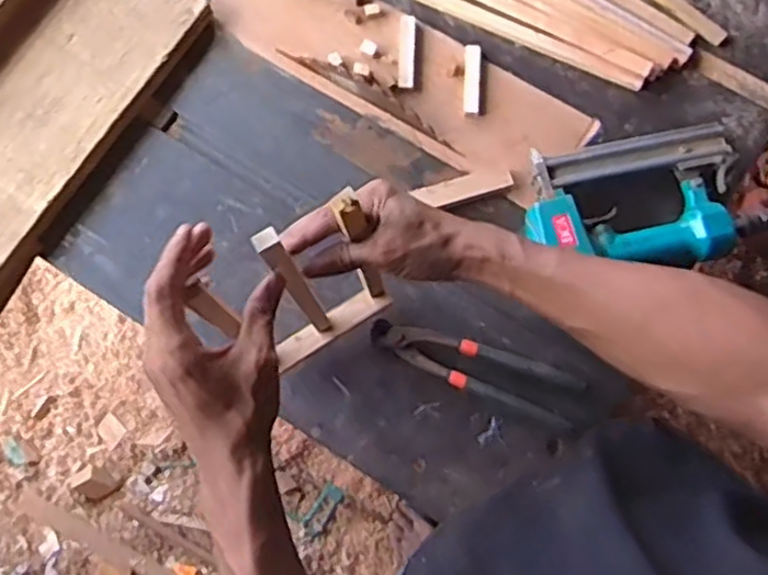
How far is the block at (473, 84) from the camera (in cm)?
83.9
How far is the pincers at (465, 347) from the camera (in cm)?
75.9
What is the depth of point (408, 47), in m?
0.843
